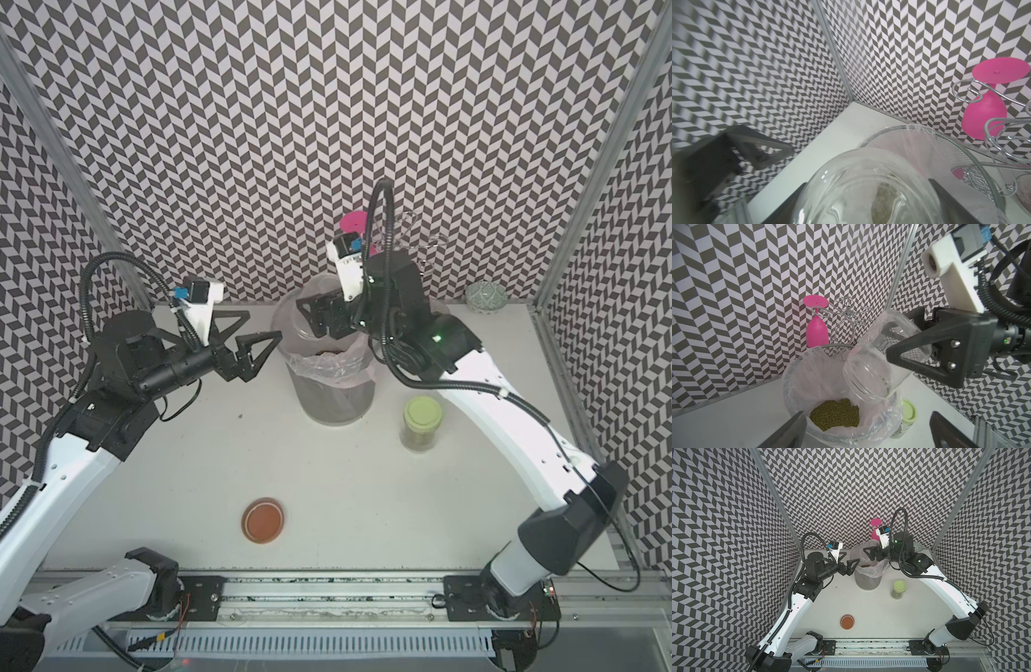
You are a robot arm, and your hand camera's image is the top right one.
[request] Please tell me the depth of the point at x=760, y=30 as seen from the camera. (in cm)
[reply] It's 44.0 cm away.
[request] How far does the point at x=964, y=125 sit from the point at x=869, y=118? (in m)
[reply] Close to 0.440 m.
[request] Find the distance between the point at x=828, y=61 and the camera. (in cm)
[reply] Roughly 67.2 cm.
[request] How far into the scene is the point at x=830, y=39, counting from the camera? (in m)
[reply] Looks like 0.621 m.
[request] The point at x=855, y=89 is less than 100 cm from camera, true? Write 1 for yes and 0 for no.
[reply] 1
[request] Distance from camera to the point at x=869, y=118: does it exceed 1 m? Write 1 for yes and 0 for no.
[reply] 0
